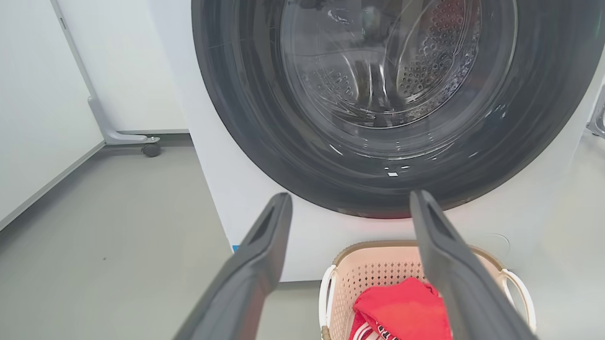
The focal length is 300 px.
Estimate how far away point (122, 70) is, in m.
0.89
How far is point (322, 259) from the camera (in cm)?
55.7
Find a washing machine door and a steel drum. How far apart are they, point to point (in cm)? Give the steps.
Washing machine door: pixel (240, 91), depth: about 36.7 cm
Steel drum: pixel (439, 47), depth: about 39.9 cm
Gap in the image plane: about 25.9 cm
Depth gap = 39.9 - 36.7 = 3.2 cm
Straight-line distance = sqrt(gap in the image plane^2 + depth gap^2) = sqrt(25.9^2 + 3.2^2) = 26.1 cm
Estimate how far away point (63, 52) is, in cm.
79.8
